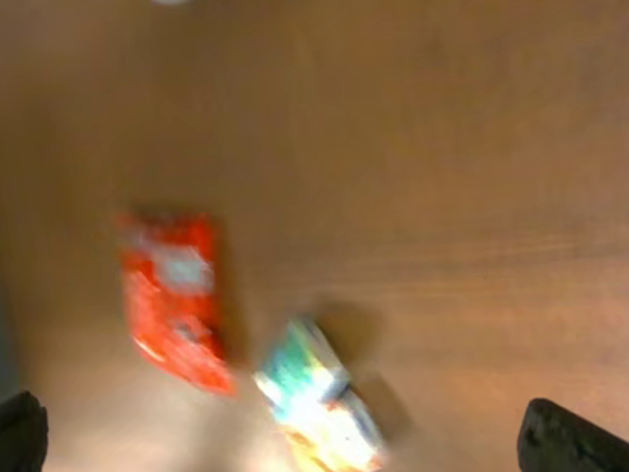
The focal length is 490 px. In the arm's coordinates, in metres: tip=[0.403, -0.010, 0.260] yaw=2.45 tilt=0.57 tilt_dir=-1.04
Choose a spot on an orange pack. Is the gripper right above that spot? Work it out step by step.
Orange pack: at (168, 252)
Where the gripper would land: (497, 211)
Offset right in the picture ≈ -0.279 m
Offset up in the picture ≈ -0.064 m
Picture right, in the arm's axes = (cos(yaw), sin(yaw)) = (cos(2.45), sin(2.45)) = (-0.770, 0.638)
Picture up, in the arm's axes = (-sin(yaw), cos(yaw)) = (-0.638, -0.770)
Move = offset right × picture right + offset up × picture up = -0.279 × (-0.770, 0.638) + (-0.064) × (-0.638, -0.770) = (0.256, -0.129) m
Target = tip + move = (0.403, -0.010) + (0.256, -0.129) = (0.659, -0.139) m
Distance to move = √(0.256² + (-0.129)²) = 0.287 m
Lined up (within 0.02 m)? 0.287 ≥ 0.02, so no
